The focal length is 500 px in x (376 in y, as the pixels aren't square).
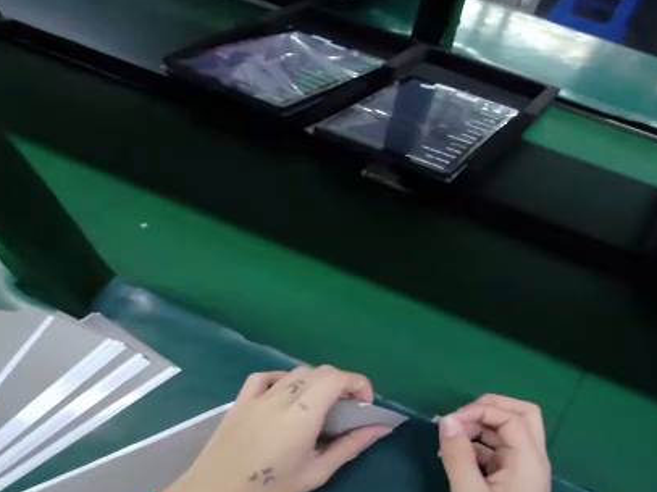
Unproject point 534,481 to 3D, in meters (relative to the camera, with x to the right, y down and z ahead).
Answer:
(0.125, 0.191, 0.269)

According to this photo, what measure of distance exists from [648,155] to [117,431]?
754 millimetres

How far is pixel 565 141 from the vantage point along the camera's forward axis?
689 millimetres

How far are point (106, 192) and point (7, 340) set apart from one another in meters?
0.223

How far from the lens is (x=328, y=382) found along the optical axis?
11.85 inches

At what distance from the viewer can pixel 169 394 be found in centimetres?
39.1

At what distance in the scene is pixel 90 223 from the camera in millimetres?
520

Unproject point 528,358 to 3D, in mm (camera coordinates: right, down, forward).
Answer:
(182, 136, 425)

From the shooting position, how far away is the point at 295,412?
0.942ft

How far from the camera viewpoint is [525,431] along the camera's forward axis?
29.6 cm

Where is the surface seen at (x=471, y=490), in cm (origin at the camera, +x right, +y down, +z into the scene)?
(8.6, 19.7, 27.2)

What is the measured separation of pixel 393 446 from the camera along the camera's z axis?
1.163 ft

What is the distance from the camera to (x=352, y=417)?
0.324 metres

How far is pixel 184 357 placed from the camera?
1.350ft
